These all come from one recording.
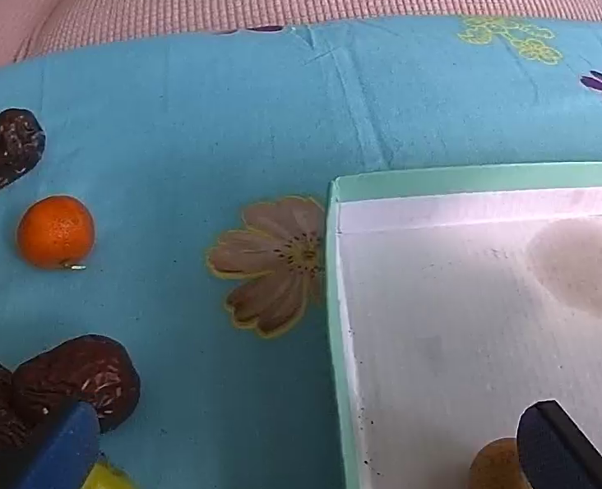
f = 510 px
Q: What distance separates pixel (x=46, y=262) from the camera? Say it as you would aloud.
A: Twenty centimetres.
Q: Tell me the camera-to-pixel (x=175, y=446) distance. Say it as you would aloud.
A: Sixteen centimetres.
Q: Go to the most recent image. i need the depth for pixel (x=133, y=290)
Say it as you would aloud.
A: Twenty centimetres.
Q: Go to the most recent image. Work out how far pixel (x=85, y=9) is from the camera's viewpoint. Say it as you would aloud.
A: Forty-one centimetres.
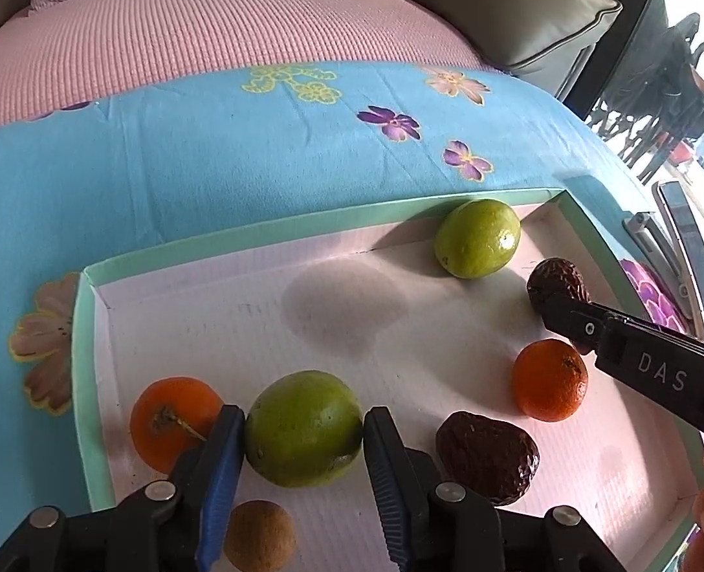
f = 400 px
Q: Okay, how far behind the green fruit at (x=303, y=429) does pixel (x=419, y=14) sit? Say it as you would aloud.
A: Thirty-seven centimetres.
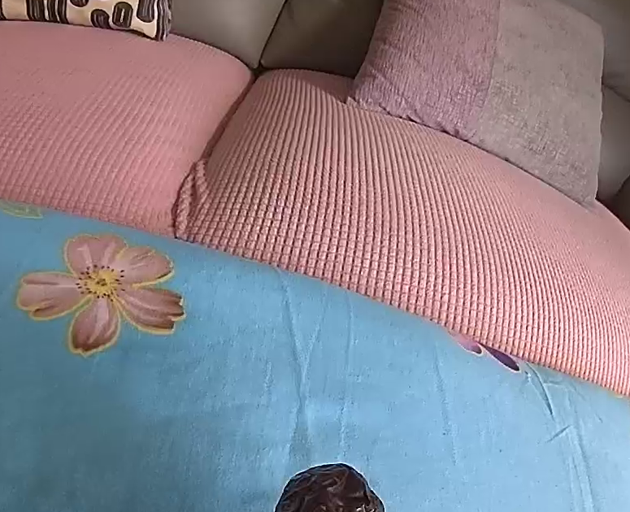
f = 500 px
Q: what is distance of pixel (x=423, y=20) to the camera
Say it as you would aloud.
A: Sixty-four centimetres.
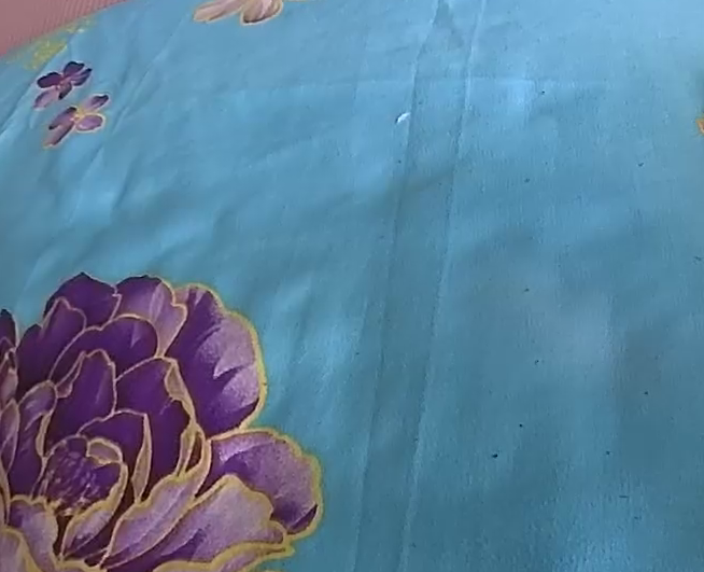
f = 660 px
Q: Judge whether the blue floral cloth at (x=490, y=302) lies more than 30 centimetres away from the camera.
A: No.
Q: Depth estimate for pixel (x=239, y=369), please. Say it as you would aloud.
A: Twenty centimetres.
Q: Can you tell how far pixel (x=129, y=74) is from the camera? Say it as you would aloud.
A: Thirty-six centimetres.
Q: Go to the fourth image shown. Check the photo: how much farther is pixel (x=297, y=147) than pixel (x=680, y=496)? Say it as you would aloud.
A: Thirteen centimetres.
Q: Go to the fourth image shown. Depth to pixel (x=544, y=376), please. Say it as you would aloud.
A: Eighteen centimetres.
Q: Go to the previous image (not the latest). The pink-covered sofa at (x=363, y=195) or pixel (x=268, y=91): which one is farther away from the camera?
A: Pixel (x=268, y=91).
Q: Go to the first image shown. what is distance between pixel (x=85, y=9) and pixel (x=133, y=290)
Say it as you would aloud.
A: Thirty-five centimetres.
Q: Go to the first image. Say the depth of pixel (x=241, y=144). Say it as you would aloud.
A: Twenty-six centimetres.
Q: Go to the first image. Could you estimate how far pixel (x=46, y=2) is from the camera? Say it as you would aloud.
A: Fifty-two centimetres.
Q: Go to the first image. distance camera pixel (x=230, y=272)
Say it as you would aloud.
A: Twenty-one centimetres.
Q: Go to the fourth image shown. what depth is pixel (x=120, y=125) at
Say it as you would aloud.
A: Thirty-two centimetres.
